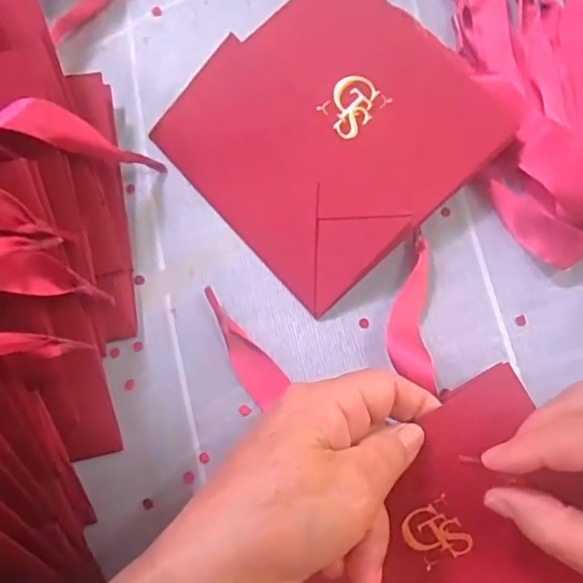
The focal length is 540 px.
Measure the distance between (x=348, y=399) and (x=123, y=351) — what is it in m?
0.131

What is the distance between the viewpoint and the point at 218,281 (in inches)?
11.22

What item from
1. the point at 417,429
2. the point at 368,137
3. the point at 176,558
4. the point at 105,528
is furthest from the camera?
the point at 368,137

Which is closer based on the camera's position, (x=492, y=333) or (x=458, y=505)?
(x=458, y=505)

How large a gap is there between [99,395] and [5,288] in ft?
0.206

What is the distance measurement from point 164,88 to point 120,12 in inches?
2.18

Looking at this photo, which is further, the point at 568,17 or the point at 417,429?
the point at 568,17

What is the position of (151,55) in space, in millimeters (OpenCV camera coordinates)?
(-77, -130, 331)

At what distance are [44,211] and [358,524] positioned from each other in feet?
0.636

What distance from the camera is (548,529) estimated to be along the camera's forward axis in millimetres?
186

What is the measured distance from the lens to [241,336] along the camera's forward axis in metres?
0.270

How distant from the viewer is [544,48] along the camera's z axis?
0.297m

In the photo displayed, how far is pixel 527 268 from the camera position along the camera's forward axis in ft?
0.883

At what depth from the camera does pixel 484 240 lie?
0.908 feet

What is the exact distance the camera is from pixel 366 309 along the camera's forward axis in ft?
0.896

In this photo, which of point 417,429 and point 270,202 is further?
point 270,202

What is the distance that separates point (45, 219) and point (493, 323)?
21.7 cm

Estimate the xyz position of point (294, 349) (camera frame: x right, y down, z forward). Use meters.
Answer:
(0.002, 0.031, 0.272)

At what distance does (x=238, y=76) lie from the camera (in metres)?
0.302

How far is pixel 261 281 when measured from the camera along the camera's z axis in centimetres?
28.4

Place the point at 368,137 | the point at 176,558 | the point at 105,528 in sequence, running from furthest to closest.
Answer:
the point at 368,137
the point at 105,528
the point at 176,558

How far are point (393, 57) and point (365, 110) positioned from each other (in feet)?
0.102

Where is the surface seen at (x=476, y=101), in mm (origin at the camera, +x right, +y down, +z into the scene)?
(95, -94, 279)
